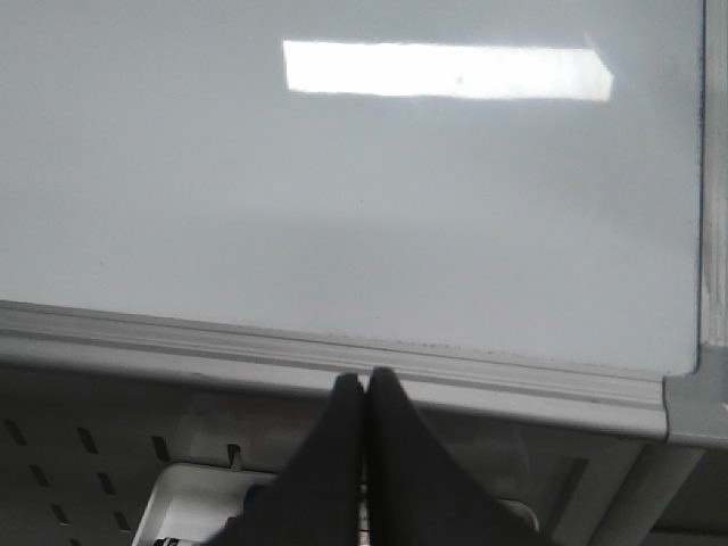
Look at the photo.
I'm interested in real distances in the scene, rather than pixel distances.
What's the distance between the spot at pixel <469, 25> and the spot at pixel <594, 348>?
About 0.125 m.
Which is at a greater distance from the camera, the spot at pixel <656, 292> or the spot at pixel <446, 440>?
The spot at pixel <446, 440>.
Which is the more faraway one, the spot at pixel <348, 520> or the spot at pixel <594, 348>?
The spot at pixel <594, 348>.
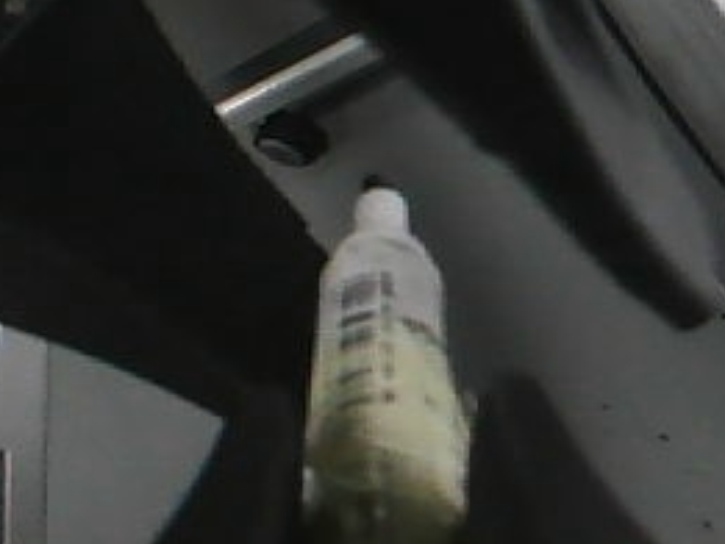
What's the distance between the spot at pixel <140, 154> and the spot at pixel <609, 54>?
About 0.050 m.
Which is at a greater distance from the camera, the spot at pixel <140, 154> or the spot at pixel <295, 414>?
The spot at pixel <140, 154>.
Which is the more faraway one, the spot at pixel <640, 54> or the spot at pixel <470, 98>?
The spot at pixel <640, 54>.
